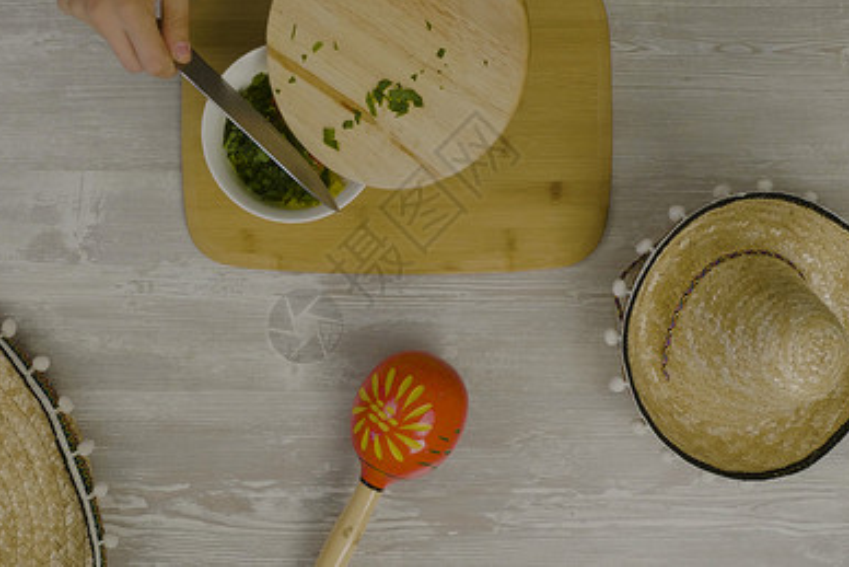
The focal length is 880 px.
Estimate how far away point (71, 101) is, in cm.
83.1
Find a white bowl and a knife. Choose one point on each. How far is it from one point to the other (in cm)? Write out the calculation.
White bowl: at (226, 169), depth ≈ 71.8 cm
Knife: at (257, 128), depth ≈ 67.8 cm
Offset across the image ≈ 4.3 cm
Depth offset = 71.8 - 67.8 = 4.0 cm
Total distance = √(offset across the image² + depth offset²) = √(4.3² + 4.0²) = 5.9 cm
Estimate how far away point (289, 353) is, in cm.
82.1
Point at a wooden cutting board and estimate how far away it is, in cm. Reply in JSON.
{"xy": [454, 211], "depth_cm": 78.6}
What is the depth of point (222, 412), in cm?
82.3
